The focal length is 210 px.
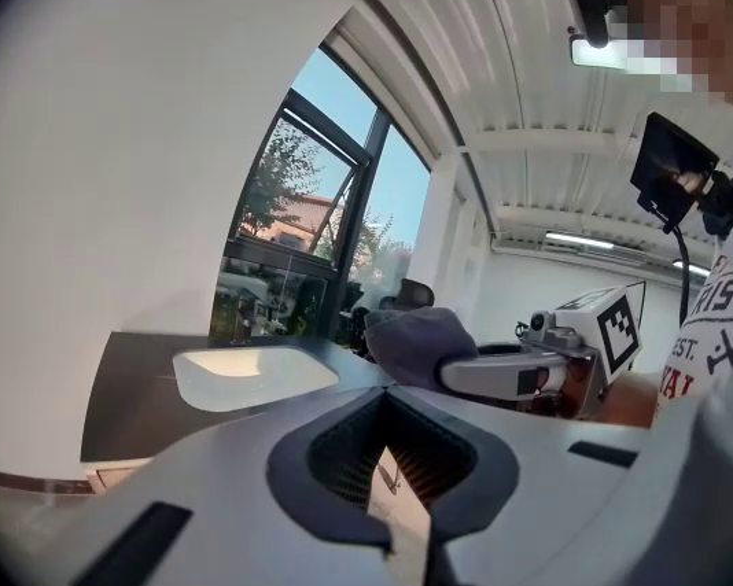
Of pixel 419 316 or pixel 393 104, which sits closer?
pixel 419 316

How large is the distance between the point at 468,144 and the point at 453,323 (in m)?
2.582

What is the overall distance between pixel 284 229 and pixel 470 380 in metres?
1.222

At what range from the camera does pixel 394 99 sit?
133.7 centimetres

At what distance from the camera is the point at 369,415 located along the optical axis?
9.3 cm

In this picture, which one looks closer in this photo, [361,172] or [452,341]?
[452,341]

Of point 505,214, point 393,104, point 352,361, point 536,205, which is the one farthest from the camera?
point 505,214

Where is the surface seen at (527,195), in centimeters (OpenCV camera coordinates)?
(259.5, -158.7, 260.4)

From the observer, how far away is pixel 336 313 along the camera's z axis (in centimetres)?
146.5

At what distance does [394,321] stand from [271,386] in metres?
0.540

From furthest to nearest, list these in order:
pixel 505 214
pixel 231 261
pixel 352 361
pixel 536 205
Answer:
pixel 505 214 > pixel 536 205 > pixel 231 261 > pixel 352 361

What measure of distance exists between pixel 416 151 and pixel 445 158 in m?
0.400

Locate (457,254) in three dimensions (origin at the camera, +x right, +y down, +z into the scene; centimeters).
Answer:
(135.4, -57.3, 287.5)

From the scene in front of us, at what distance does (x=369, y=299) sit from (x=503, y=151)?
7.955ft

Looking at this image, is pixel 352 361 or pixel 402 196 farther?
pixel 402 196

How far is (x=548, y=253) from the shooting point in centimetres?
337.7

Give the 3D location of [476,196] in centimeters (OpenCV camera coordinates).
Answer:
(172.8, -152.4, 282.1)

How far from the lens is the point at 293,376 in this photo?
62.2 cm

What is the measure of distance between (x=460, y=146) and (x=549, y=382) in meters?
2.672

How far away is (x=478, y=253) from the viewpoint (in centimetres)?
355.1

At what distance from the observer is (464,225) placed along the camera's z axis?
2.860 m

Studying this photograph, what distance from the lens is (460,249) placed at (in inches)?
112.77

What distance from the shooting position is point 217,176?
568 millimetres
